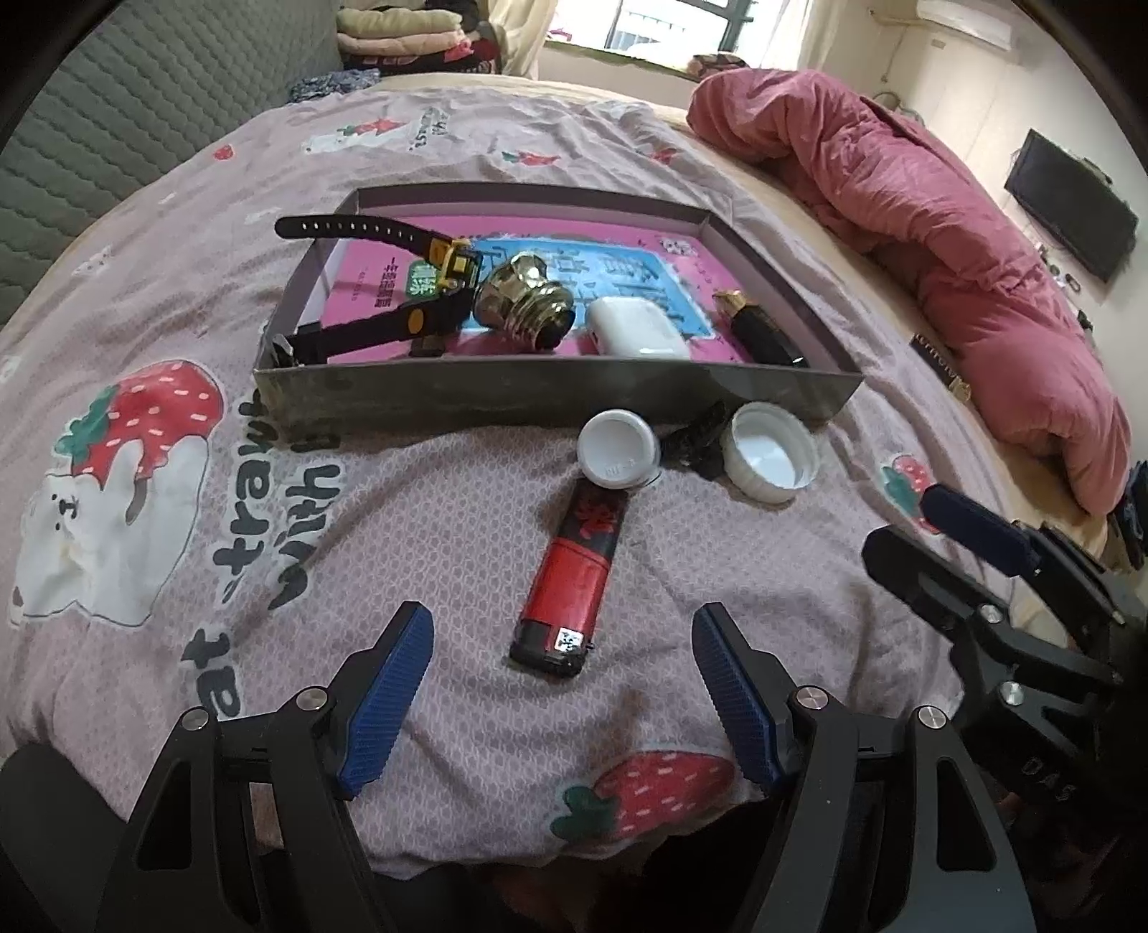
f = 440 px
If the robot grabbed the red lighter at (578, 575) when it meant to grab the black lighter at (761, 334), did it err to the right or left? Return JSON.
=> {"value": "left"}
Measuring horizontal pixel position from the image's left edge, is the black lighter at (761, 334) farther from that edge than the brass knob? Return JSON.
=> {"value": "yes"}
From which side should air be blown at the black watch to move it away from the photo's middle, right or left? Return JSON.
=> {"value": "right"}
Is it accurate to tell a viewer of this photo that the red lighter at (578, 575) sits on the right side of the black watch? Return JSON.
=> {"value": "yes"}
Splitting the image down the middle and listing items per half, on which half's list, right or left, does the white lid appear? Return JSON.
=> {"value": "right"}
